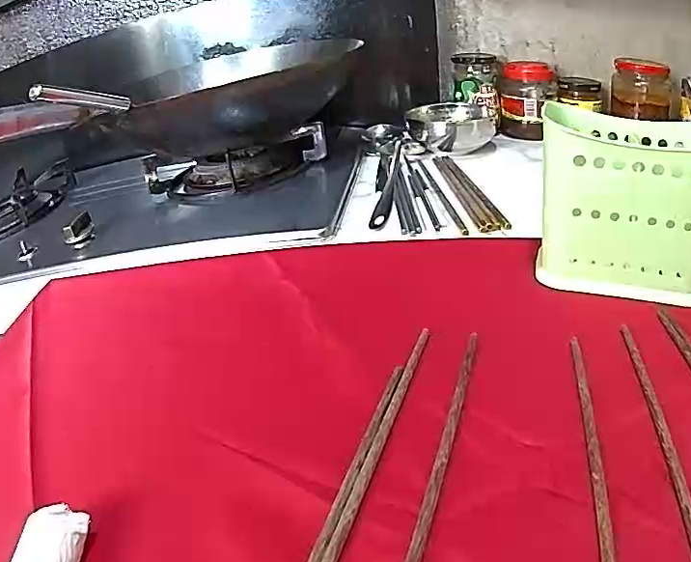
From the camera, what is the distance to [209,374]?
40.5cm

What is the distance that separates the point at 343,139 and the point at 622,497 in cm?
70.4

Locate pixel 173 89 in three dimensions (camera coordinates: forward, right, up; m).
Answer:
(0.848, -0.255, 0.301)

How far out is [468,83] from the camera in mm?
834

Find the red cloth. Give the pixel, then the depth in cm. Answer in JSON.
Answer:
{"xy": [204, 408], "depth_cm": 37.2}

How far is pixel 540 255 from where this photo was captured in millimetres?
463

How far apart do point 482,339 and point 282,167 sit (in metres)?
0.433

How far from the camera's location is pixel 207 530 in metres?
0.283

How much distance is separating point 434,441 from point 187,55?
813 mm

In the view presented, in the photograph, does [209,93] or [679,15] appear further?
[679,15]

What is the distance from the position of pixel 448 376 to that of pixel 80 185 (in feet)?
2.575

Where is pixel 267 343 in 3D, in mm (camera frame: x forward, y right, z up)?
(428, -56, -44)

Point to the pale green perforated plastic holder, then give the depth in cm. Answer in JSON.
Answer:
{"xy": [628, 217], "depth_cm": 40.6}

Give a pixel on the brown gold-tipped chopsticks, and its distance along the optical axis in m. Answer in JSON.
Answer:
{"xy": [599, 505], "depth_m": 0.258}

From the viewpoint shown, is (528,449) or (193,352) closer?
(528,449)

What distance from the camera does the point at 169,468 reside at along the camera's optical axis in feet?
1.075

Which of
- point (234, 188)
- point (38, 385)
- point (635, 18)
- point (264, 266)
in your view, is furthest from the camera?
point (635, 18)

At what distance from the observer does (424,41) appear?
0.863m

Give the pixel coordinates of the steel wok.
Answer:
(232, 81)

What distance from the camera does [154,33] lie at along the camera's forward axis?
0.895 metres

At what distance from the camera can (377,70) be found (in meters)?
0.895
